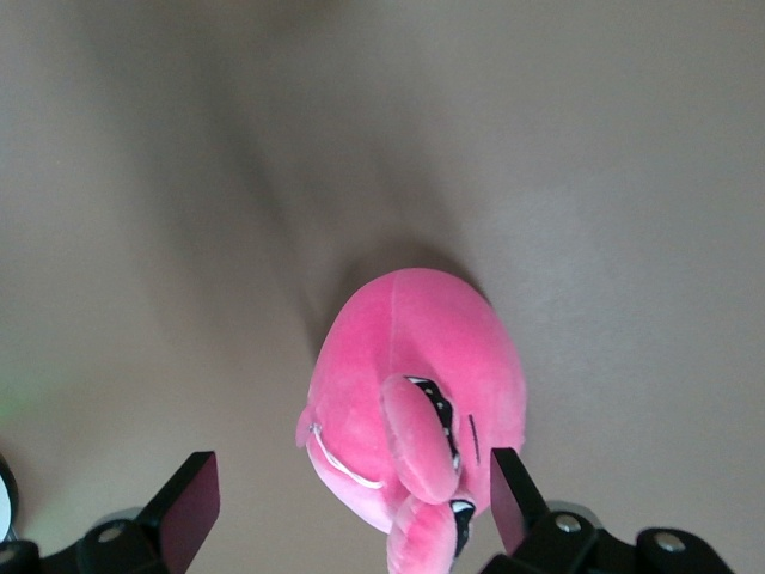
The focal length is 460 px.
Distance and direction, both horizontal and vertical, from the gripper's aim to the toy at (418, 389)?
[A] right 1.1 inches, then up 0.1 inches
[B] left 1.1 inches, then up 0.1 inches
A
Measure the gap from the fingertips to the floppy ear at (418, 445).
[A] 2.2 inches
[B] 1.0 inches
A
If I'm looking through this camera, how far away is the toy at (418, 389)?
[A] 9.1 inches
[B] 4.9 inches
A
